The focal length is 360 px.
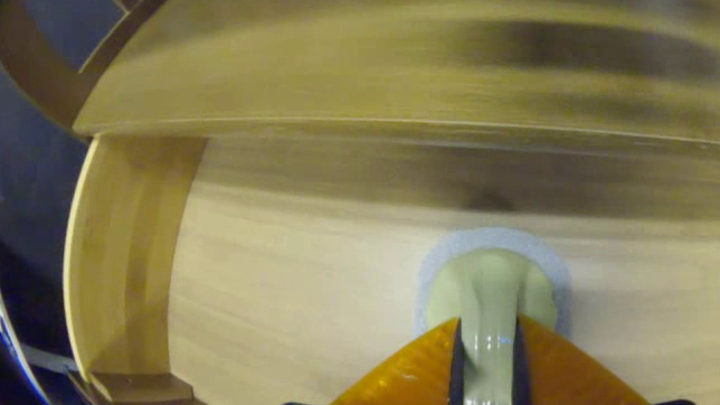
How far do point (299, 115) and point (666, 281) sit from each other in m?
0.208

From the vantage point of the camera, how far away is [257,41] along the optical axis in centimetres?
14.3

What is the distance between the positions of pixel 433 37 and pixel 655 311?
0.644ft

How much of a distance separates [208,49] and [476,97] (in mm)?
142

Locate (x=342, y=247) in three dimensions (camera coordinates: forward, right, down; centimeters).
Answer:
(22.1, -1.2, 3.1)

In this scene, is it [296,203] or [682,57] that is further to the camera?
[296,203]

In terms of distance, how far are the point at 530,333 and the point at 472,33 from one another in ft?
0.408

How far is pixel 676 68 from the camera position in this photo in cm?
7.4

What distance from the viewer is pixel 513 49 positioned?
0.097 metres

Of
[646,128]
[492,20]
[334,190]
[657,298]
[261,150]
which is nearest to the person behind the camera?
[646,128]

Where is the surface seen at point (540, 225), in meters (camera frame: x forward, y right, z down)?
(0.182, 0.099, 0.016)

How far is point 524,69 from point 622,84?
0.031 m

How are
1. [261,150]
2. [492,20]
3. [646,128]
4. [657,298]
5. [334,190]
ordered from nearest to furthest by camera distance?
[646,128] < [492,20] < [657,298] < [334,190] < [261,150]

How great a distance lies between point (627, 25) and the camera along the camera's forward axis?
8.6 cm

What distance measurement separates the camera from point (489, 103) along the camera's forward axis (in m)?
0.093

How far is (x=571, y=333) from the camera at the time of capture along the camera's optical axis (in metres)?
0.157

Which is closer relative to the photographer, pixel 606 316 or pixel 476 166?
pixel 606 316

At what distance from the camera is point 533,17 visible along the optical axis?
9.9cm

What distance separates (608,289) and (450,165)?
0.415 ft

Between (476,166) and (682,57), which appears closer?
(682,57)

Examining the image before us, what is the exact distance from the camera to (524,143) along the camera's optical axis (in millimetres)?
92

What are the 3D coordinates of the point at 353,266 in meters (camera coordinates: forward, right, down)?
(0.215, -0.005, 0.044)

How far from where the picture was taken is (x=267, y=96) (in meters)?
0.125
